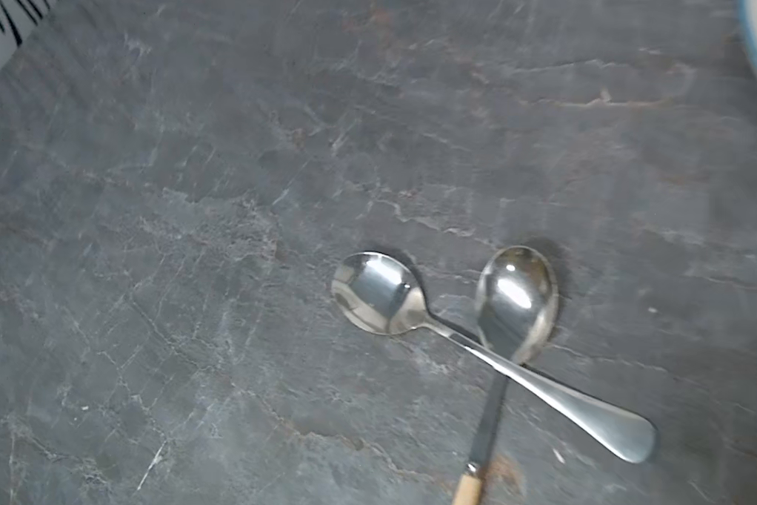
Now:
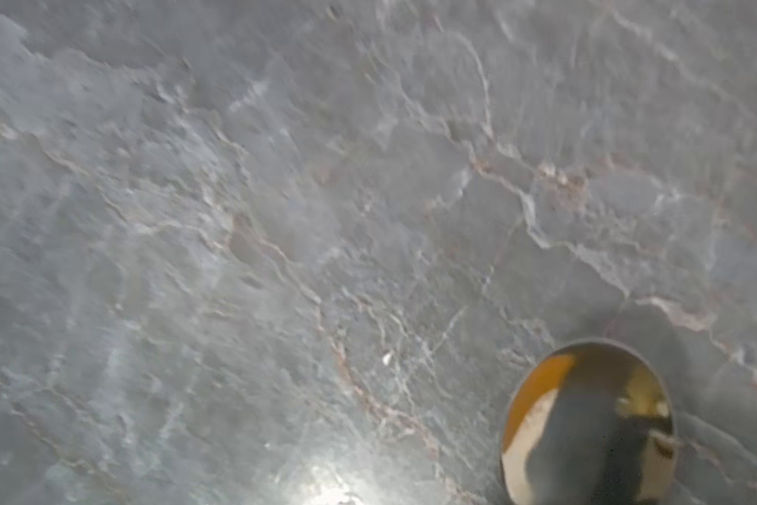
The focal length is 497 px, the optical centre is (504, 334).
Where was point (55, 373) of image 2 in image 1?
[197, 331]
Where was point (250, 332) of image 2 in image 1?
[285, 288]
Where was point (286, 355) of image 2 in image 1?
[300, 293]
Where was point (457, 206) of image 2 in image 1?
[368, 215]
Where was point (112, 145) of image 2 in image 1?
[223, 229]
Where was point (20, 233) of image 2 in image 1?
[182, 275]
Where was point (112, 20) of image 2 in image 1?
[224, 182]
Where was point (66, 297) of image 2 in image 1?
[202, 296]
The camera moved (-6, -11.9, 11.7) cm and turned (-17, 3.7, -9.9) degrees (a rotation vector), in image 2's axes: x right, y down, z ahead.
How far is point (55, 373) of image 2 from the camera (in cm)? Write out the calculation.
Match in image 1: (197, 331)
Lens distortion: small
Without the rotation = (197, 331) rotated by (17, -3.7, 9.9) degrees = (147, 112)
Parallax in y = 112 - 373 = -261 px
Pixels from centre = 112 - 334 = -222 px
Depth = (focal length * move down - pixels from centre * move ahead) / parallax = (497 * (-11.9) - (-222) * 11.7) / (-261) = (-5914.3 - (-2597.4)) / (-261) = -3316.9 / (-261) = 12.7 cm
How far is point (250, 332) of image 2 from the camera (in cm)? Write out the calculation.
Match in image 1: (285, 288)
Lens distortion: small
Without the rotation = (285, 288) rotated by (17, -3.7, 9.9) degrees = (250, 80)
Parallax in y = 80 - 332 = -252 px
Pixels from centre = 80 - 334 = -254 px
Depth = (focal length * move down - pixels from centre * move ahead) / parallax = (497 * (-11.9) - (-254) * 11.7) / (-252) = (-5914.3 - (-2971.8)) / (-252) = -2942.5 / (-252) = 11.7 cm
